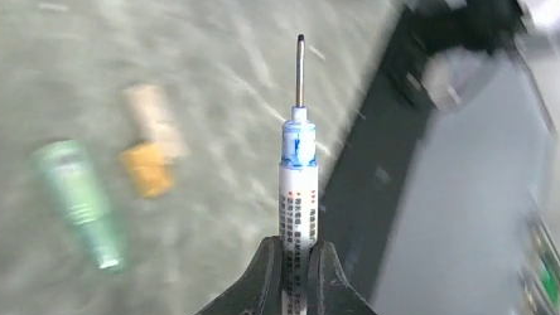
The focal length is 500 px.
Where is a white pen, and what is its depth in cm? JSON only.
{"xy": [298, 203], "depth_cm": 13.5}
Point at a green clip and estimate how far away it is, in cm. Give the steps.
Position in the image: (80, 219)
Opposite edges: (54, 142), (116, 266)
Size in pixels = sqrt((116 - 54)^2 + (266 - 142)^2) = 139 px
True size ≈ 8.1 cm
Depth = focal length * true size / size in pixels = 500 * 8.1 / 139 = 29.1 cm
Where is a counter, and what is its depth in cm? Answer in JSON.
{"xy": [111, 14], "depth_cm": 32.3}
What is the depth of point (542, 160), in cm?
102.7
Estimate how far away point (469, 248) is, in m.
0.714
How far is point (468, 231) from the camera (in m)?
0.718
